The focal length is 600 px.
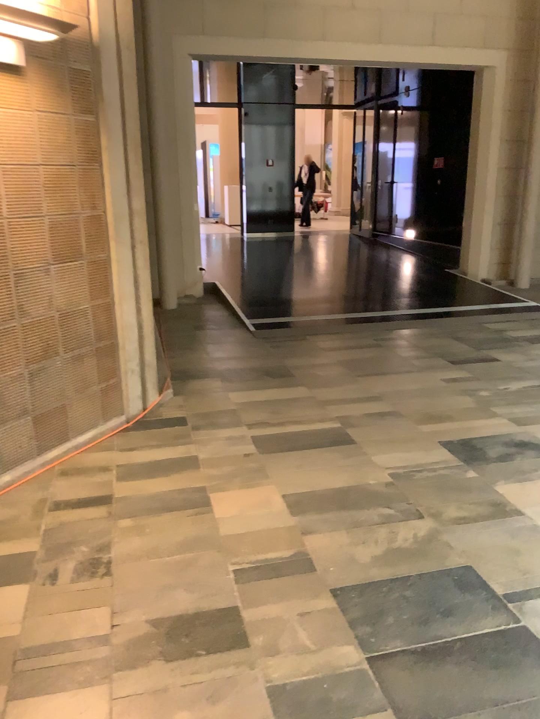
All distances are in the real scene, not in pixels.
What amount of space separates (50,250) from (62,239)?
0.36 feet

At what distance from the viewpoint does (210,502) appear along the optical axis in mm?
2877

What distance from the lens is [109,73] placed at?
3.33m

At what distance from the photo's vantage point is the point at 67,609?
2.17m

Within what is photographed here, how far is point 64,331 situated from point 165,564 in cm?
149

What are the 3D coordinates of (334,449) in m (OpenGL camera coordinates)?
(0.37, -0.53, -3.45)

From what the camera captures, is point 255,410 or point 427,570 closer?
point 427,570

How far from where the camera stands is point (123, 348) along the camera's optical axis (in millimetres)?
3811

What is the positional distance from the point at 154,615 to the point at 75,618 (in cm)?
28

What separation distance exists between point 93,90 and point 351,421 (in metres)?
2.47

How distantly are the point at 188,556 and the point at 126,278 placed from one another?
191cm

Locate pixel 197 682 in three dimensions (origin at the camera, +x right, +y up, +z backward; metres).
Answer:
(-0.23, -1.00, -1.84)

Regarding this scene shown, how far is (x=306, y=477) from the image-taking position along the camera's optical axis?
10.2 ft

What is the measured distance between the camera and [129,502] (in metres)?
2.89

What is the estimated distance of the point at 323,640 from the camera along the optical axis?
2.00m

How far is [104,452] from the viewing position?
3416mm

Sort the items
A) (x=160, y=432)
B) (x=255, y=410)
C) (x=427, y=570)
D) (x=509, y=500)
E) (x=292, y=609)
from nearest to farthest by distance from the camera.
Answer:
1. (x=292, y=609)
2. (x=427, y=570)
3. (x=509, y=500)
4. (x=160, y=432)
5. (x=255, y=410)

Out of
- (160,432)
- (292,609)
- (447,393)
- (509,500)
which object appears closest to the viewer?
(292,609)

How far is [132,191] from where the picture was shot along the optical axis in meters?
3.68

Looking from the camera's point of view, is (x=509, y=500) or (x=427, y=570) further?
(x=509, y=500)

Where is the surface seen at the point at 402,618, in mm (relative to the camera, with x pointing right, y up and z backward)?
(460, -915, -2102)

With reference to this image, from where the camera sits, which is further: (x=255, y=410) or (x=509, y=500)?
(x=255, y=410)

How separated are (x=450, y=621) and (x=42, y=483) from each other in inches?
81.6
